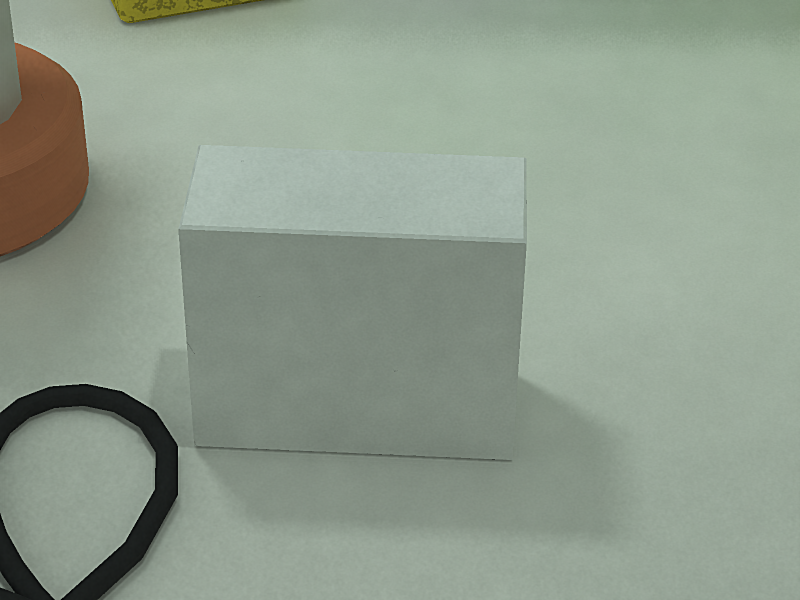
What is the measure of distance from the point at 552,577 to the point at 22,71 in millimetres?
244

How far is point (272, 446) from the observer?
52.1 centimetres

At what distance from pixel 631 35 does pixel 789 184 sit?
103 millimetres

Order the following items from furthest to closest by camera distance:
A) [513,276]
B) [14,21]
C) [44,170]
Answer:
[14,21]
[44,170]
[513,276]

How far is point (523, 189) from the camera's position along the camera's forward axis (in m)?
0.491

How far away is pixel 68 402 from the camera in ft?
1.746

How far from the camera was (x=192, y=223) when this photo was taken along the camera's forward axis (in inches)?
18.82

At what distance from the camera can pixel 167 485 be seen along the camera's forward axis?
50.3 cm

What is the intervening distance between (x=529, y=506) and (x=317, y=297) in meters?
0.080

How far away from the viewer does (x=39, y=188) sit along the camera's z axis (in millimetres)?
581

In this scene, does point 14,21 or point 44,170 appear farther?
point 14,21

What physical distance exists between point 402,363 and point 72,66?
23.3 cm

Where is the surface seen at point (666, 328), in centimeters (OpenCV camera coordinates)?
(7.8, 0.8, 56.6)

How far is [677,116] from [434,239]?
0.206 meters

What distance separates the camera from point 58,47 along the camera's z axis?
2.253 feet

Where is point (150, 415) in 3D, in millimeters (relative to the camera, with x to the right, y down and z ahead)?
(-68, 31, 524)

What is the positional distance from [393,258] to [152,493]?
91 millimetres

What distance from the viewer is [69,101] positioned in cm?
59.6

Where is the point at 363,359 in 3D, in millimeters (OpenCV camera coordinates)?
(-9, 15, 500)

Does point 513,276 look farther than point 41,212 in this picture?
No

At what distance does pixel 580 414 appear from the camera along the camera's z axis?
0.536 m

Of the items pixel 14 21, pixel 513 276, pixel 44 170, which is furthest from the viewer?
pixel 14 21
